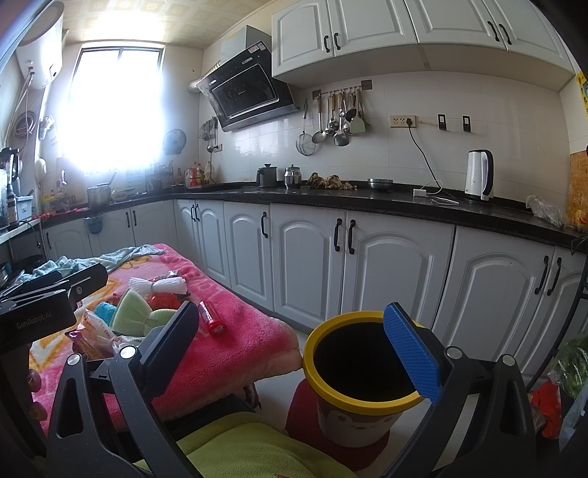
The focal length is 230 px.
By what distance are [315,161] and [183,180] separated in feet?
5.28

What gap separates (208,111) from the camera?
2.18 m

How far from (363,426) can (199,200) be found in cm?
157.7

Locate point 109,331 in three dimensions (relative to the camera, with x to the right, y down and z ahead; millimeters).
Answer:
(-309, 153, 259)

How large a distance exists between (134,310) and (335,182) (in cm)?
116.2

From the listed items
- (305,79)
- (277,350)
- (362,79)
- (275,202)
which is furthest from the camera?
(305,79)

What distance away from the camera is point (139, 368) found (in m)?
0.06

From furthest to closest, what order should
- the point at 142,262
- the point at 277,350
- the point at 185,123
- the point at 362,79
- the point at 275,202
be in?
the point at 185,123, the point at 362,79, the point at 275,202, the point at 142,262, the point at 277,350

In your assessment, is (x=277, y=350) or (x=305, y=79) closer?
(x=277, y=350)

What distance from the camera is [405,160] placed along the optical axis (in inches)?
43.23

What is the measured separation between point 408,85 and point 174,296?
145.6cm

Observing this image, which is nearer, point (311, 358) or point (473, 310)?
point (311, 358)

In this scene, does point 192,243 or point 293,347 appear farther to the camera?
point 192,243

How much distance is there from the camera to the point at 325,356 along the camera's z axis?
0.45 m

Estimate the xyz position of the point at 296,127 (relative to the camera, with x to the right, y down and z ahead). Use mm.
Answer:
(21, -807, 1508)

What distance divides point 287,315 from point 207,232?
81.0cm

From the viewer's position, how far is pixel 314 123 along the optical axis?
1406 mm

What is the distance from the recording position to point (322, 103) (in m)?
1.33

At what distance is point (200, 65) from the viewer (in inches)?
83.43

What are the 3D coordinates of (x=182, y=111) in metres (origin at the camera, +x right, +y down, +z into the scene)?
(-1.311, -1.509, 2.128)

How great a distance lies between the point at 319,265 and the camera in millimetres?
946

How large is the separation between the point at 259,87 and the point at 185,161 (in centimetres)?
134.8

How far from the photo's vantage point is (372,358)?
19.27 inches
